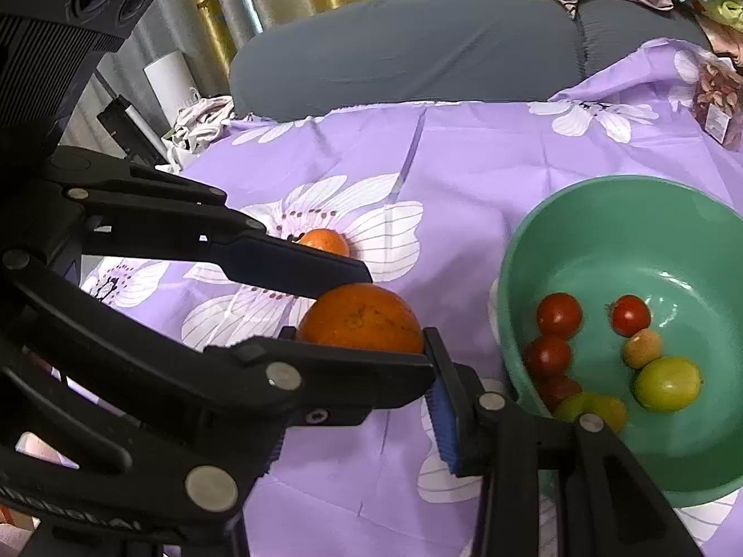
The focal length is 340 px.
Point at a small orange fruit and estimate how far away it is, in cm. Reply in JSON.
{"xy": [359, 314], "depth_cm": 9.8}
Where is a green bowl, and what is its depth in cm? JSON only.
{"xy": [622, 246], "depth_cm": 19.6}
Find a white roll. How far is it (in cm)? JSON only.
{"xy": [170, 80], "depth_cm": 100.1}
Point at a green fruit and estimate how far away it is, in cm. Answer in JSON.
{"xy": [610, 410], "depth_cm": 11.5}
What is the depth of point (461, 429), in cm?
6.9
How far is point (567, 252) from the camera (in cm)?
20.4
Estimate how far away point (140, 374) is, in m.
0.04
